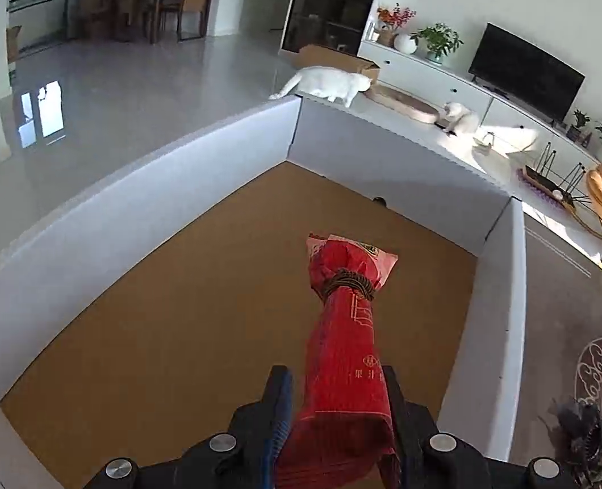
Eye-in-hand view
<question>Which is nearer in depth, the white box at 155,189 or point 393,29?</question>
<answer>the white box at 155,189</answer>
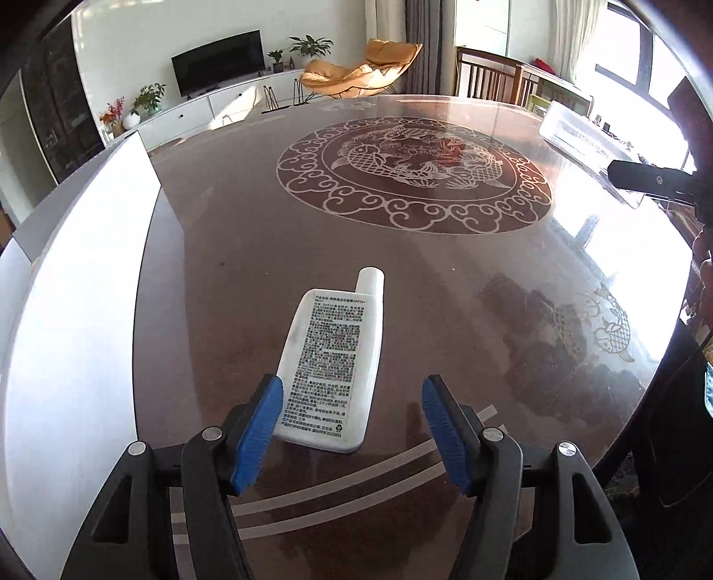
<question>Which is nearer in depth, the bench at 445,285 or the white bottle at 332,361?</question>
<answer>the white bottle</answer>
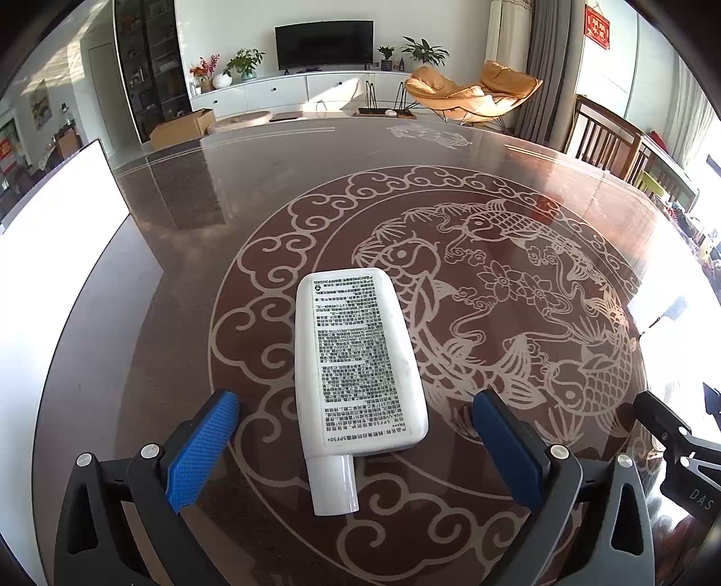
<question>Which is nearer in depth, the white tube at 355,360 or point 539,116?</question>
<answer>the white tube at 355,360</answer>
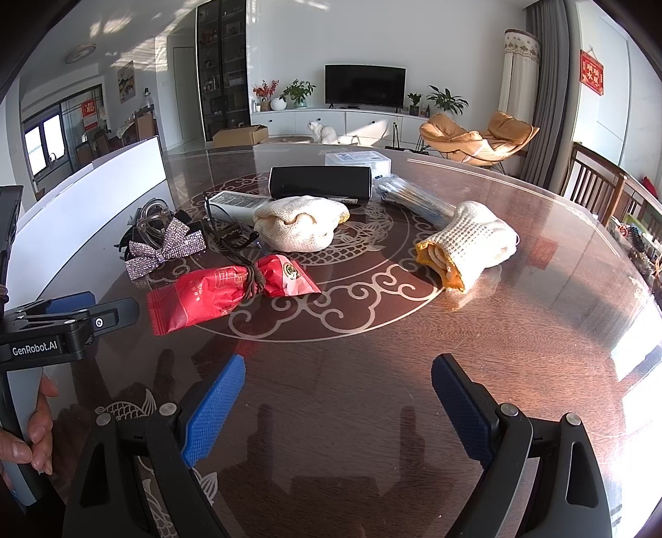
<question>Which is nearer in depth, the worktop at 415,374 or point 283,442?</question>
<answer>point 283,442</answer>
